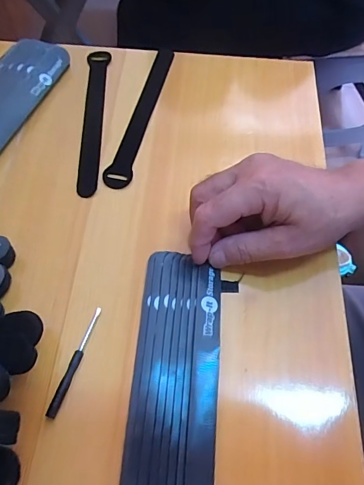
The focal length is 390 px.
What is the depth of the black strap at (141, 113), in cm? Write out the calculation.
Edge pixels: (173, 52), (110, 188)
Actual size across the view ~ 15.3 cm
Apparent size = sqrt((173 - 110)**2 + (188 - 52)**2) = 150 px
Depth = focal length * actual size / apparent size = 390 * 15.3 / 150 = 39.8 cm
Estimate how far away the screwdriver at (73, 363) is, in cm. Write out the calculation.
Edge pixels: (99, 307), (49, 419)
Actual size across the view ~ 8.7 cm
Apparent size = sqrt((99 - 49)**2 + (419 - 307)**2) = 123 px
Depth = focal length * actual size / apparent size = 390 * 8.7 / 123 = 27.6 cm
